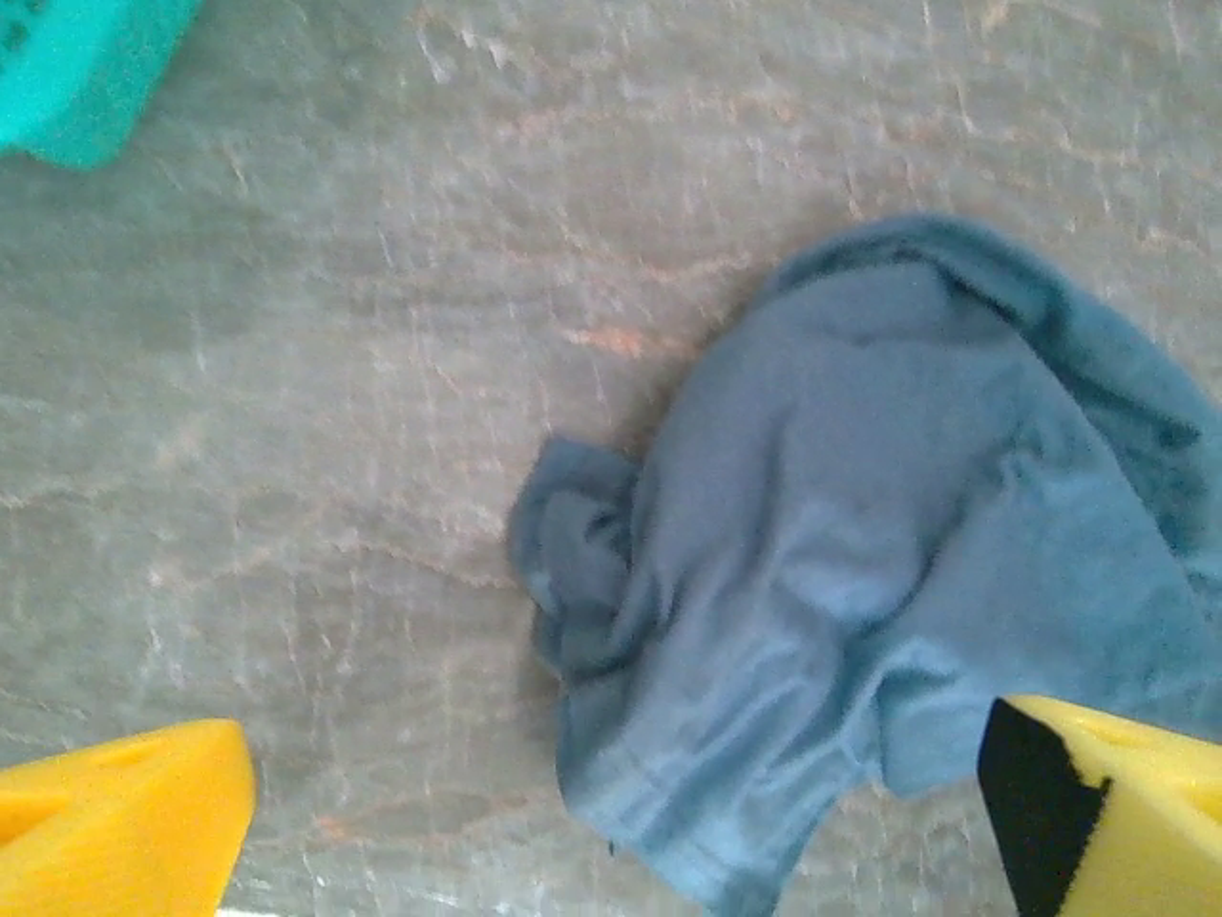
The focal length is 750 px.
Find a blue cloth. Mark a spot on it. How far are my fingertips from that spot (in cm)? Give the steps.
Where the fingertips would meet: at (611, 738), depth: about 9.4 cm
Blue cloth: at (923, 495), depth: about 27.4 cm
Ahead = object depth - fingertip depth = 27.4 - 9.4 = 18.0 cm
Right of the fingertips: about 11.6 cm
Down from the fingertips: about -2.2 cm
Distance = sqrt(ahead^2 + right^2 + down^2) = sqrt(18.0^2 + 11.6^2 + (-2.2)^2) = 21.5 cm
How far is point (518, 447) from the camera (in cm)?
28.8
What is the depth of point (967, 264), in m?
0.311
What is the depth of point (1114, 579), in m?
0.275
